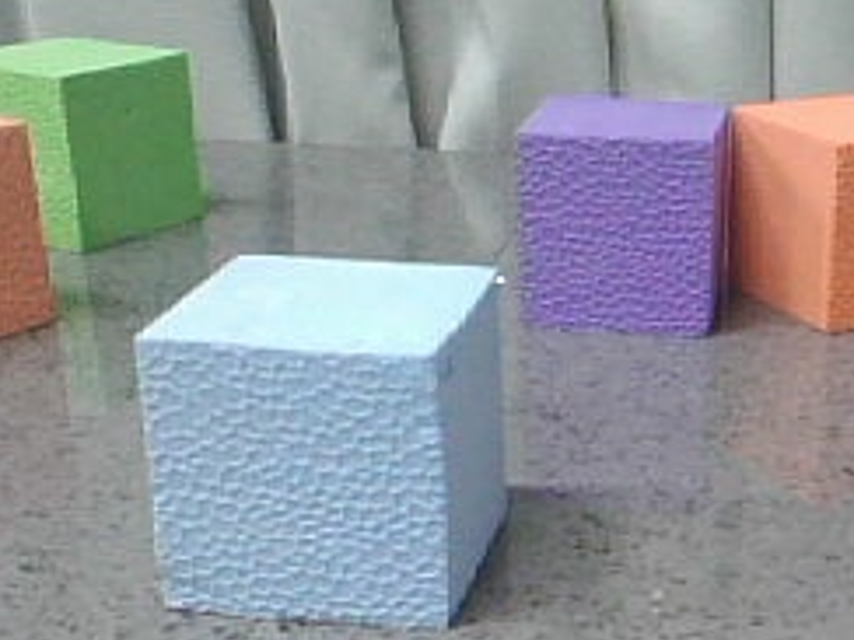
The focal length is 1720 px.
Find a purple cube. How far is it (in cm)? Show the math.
Pixel: (621, 176)
Edge pixels: (519, 209), (722, 218)
Apparent size = √((722 − 519)² + (218 − 209)²) = 203 px
Physical size ≈ 6.2 cm
Distance = focal length × physical size ÷ apparent size = 1720 × 6.2 ÷ 203 = 52.5 cm
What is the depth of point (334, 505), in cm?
34.5
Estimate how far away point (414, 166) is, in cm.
73.6
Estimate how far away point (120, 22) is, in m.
0.754
